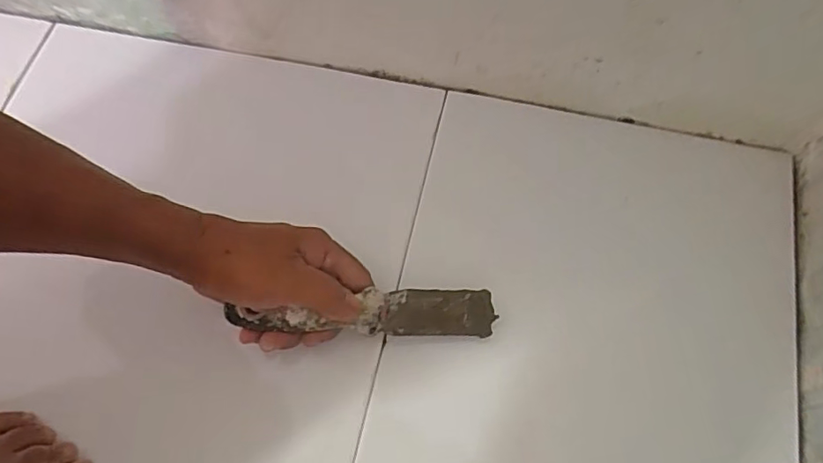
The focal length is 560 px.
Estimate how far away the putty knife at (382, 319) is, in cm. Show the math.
Edge pixels: (224, 313), (496, 313)
Real size parallel to the image plane ≈ 19.3 cm
Size in the image = 496 - 224 = 272 px
Distance = focal length * real size / size in the image = 560 * 19.3 / 272 = 39.7 cm
